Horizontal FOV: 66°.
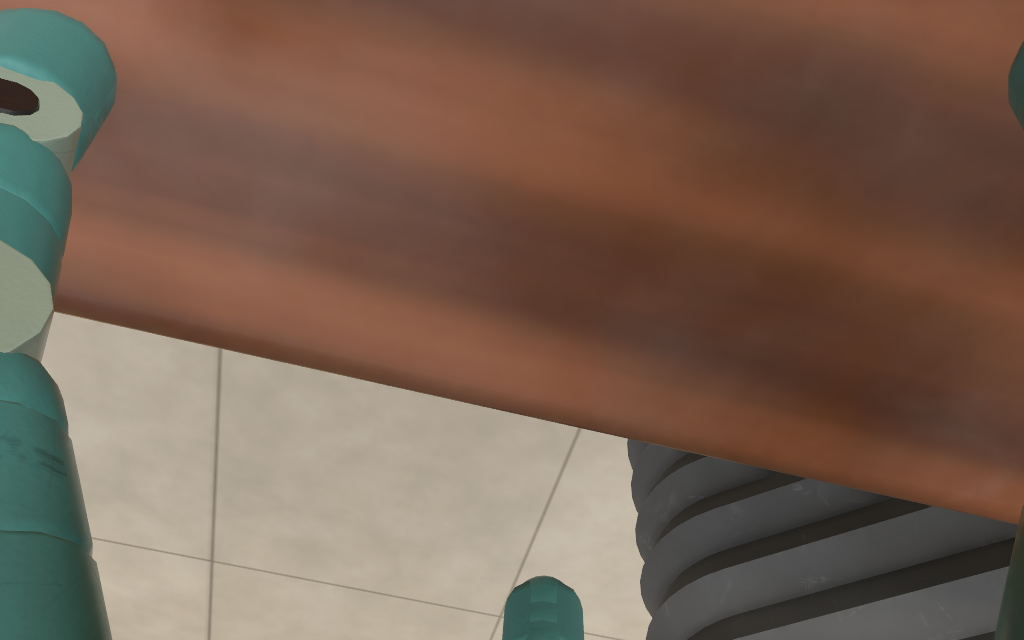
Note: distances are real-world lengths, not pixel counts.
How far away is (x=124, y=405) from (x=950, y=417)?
1.45 metres

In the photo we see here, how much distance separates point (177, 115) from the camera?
0.15 metres

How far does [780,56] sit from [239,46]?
0.10 meters

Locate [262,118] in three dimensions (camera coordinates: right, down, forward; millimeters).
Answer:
(-47, -38, 148)

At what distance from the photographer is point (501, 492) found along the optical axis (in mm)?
1474

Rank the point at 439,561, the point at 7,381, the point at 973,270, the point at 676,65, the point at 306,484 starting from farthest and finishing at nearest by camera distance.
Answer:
the point at 439,561
the point at 306,484
the point at 973,270
the point at 676,65
the point at 7,381

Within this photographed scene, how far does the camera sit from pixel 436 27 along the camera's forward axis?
5.38 inches

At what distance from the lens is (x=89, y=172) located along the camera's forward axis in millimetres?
157

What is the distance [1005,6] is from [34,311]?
147mm

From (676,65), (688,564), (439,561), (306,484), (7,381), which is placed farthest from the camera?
(439,561)

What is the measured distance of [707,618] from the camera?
0.45 metres

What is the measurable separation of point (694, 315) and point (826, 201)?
0.116 feet

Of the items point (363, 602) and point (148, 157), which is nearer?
point (148, 157)

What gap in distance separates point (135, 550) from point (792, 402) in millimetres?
1742

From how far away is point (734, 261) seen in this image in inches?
6.35

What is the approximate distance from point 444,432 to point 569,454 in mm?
226

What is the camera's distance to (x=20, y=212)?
8.1cm

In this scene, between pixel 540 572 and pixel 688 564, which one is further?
pixel 540 572

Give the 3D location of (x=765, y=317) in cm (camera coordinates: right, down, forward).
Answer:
(5.4, -0.1, 16.9)

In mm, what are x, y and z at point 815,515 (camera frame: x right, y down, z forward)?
(177, 114, 458)

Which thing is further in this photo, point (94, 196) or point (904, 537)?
point (904, 537)

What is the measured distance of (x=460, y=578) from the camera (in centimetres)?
163.5

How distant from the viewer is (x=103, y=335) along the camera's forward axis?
1.30 meters
